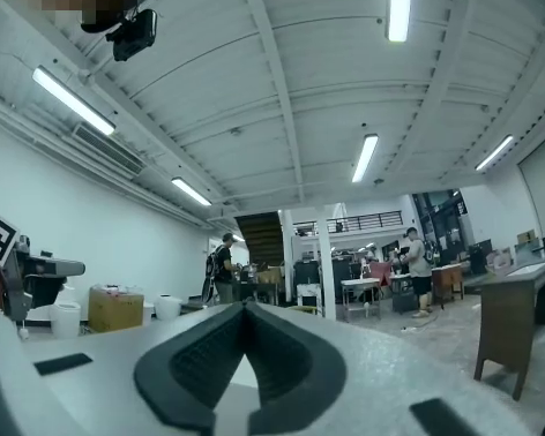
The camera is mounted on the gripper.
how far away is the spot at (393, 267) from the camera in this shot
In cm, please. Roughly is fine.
roughly 366 centimeters
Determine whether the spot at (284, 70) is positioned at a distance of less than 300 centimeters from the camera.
yes
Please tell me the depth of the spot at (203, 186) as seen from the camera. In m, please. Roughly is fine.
roughly 3.53 meters
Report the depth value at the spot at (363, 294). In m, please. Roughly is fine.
roughly 3.44 meters
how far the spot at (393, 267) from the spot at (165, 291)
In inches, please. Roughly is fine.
roughly 213 inches
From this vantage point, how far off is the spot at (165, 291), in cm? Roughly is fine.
roughly 353 centimeters
